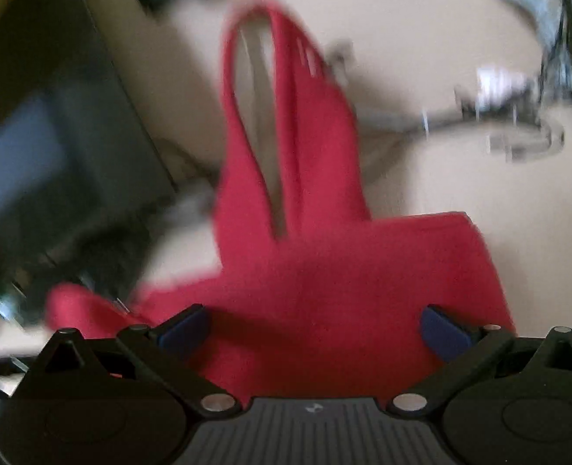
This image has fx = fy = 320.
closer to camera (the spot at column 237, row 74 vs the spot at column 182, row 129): the spot at column 237, row 74
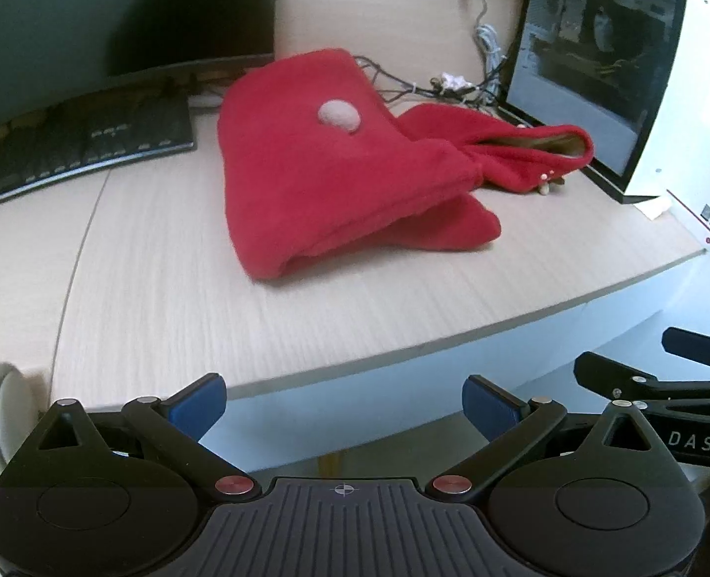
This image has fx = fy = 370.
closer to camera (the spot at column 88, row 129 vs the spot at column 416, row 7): the spot at column 88, row 129
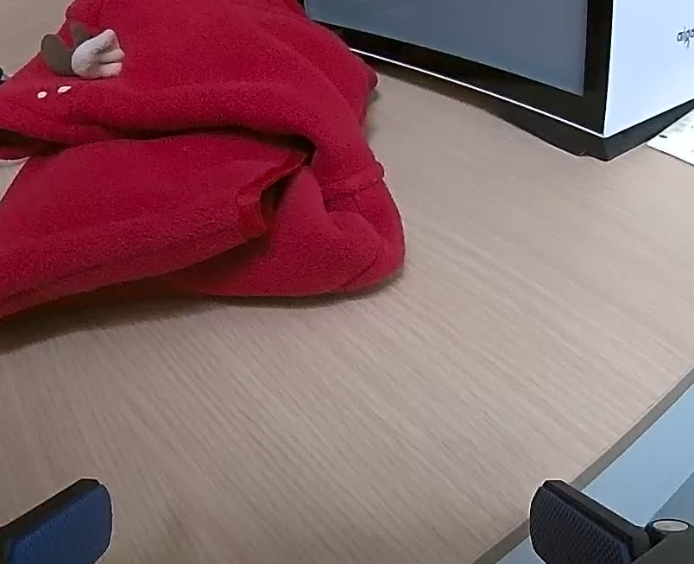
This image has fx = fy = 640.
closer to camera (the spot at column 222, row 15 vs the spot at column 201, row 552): the spot at column 201, row 552
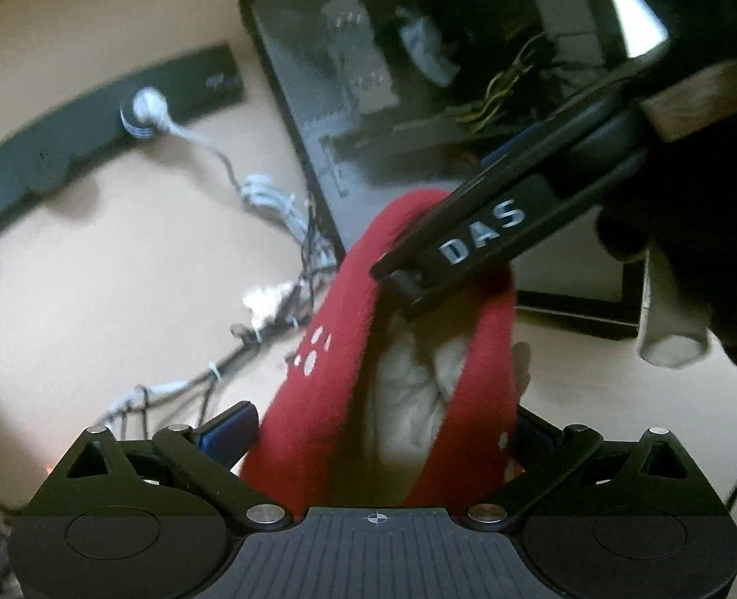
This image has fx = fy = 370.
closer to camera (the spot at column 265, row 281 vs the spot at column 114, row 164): the spot at column 114, row 164
